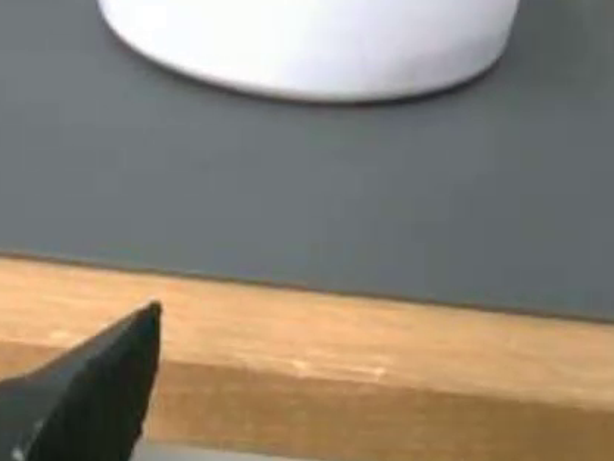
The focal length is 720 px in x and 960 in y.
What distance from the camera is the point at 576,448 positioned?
184 mm

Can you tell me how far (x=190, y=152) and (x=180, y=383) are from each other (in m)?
0.09

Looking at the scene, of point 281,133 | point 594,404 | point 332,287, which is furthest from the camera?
point 281,133

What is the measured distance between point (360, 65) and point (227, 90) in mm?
54

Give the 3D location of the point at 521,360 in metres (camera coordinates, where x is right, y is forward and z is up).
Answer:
(0.059, 0.190, -0.026)

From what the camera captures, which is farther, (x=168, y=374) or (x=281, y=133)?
(x=281, y=133)

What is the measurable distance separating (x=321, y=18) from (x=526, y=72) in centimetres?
11.2

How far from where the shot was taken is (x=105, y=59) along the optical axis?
31.4cm

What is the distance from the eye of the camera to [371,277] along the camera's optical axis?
0.691 feet

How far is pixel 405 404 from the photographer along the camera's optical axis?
18.4 centimetres

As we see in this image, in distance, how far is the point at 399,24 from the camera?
278 millimetres

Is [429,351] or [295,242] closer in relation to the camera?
[429,351]

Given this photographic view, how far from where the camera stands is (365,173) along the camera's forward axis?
0.836 feet

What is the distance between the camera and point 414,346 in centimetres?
19.2

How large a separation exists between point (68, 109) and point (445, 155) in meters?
0.14

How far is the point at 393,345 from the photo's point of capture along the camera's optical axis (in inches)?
7.54

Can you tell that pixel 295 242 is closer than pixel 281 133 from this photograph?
Yes

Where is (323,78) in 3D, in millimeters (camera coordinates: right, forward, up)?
(7, 284, 43)

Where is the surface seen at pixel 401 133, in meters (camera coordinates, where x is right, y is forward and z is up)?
(0.037, 0.279, 0.028)

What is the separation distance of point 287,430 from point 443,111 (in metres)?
0.14

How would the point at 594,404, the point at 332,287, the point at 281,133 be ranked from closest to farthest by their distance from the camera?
the point at 594,404 < the point at 332,287 < the point at 281,133

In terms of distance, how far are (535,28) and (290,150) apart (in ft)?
0.58

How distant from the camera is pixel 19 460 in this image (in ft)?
0.29
